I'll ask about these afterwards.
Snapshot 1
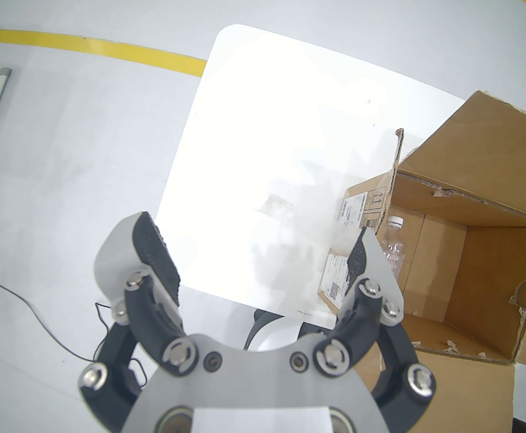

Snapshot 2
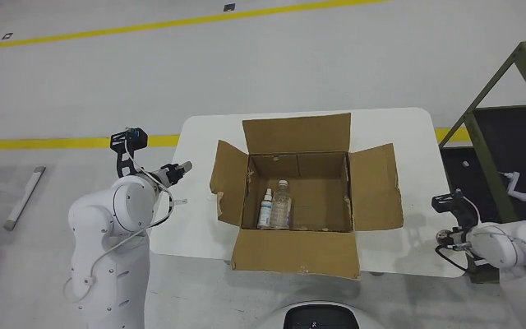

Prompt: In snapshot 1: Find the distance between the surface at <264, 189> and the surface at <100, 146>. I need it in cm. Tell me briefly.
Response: Somewhere around 109.0 centimetres.

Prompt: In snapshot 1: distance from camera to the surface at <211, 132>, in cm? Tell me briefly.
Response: The camera is 43.3 centimetres from the surface at <211, 132>.

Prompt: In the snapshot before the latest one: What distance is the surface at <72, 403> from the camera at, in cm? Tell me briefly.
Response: Roughly 96.9 centimetres.

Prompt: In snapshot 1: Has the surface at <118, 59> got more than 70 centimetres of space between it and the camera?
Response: yes

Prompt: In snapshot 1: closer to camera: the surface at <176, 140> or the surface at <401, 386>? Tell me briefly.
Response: Looks like the surface at <401, 386>.

